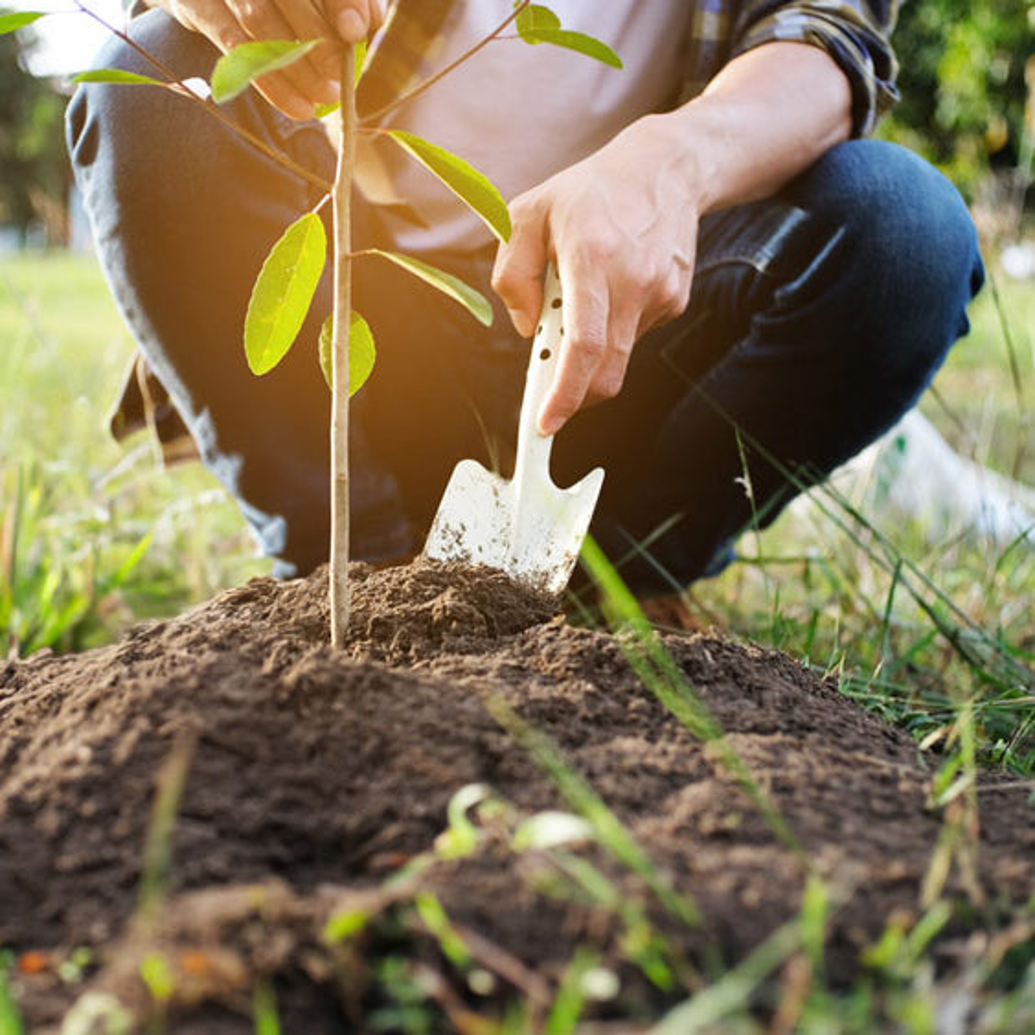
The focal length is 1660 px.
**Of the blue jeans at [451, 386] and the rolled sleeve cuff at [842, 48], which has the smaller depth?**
The nearer one is the rolled sleeve cuff.

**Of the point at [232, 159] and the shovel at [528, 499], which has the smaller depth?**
The nearer one is the shovel at [528, 499].

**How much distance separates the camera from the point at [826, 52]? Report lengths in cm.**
About 127.3 cm from the camera.

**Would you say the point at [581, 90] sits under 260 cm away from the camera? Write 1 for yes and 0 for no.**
1

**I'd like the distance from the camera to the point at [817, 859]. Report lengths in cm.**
The depth is 81.1 cm.

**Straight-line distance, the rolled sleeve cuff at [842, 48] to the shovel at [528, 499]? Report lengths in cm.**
Just about 43.8 cm.

